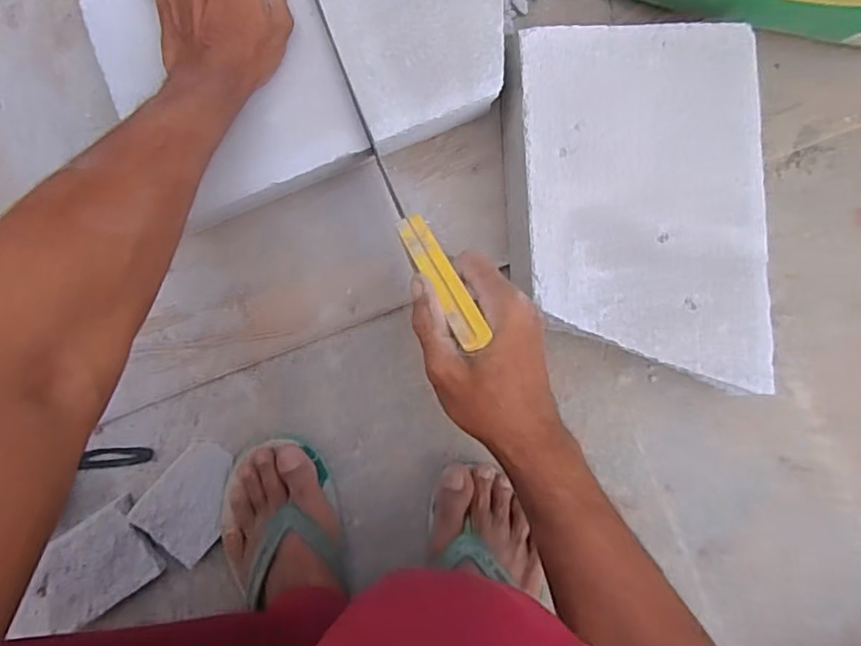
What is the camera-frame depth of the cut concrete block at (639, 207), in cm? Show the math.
Opposite edges: (702, 22), (702, 381)
True size parallel to the image plane ≈ 31.1 cm
Size in pixels = 381 - 22 = 359 px
Focal length ≈ 600 px
Distance from the camera = focal length * true size / size in pixels = 600 * 31.1 / 359 = 52.0 cm
